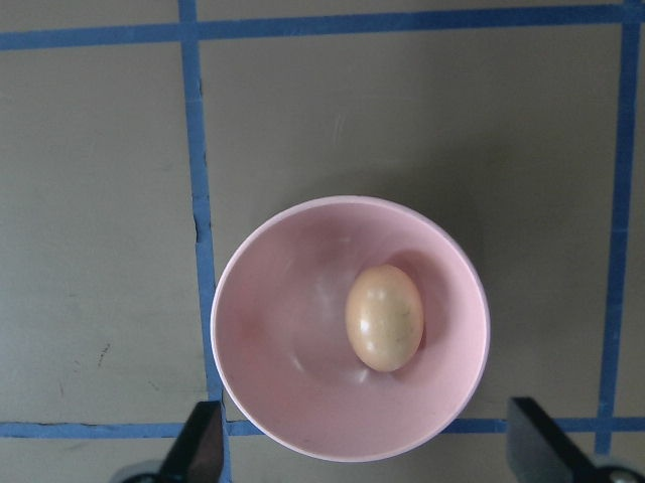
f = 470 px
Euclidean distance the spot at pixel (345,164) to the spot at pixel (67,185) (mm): 164
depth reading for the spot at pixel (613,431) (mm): 286
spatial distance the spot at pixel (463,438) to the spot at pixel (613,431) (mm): 92
